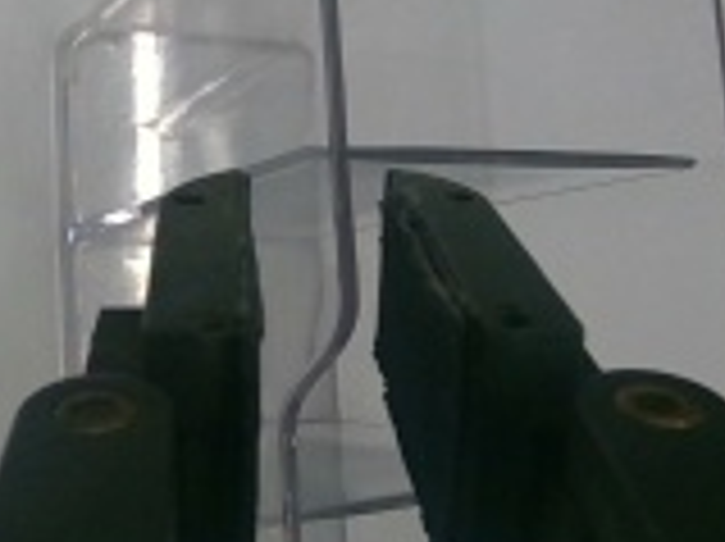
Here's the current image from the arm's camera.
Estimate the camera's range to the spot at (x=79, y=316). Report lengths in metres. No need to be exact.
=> Estimated at 0.19 metres.
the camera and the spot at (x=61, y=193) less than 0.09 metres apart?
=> no
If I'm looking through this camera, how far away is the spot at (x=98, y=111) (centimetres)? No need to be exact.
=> It's roughly 19 centimetres from the lens.
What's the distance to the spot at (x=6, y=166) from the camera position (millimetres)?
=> 183 millimetres.
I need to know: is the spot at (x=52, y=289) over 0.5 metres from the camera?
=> no
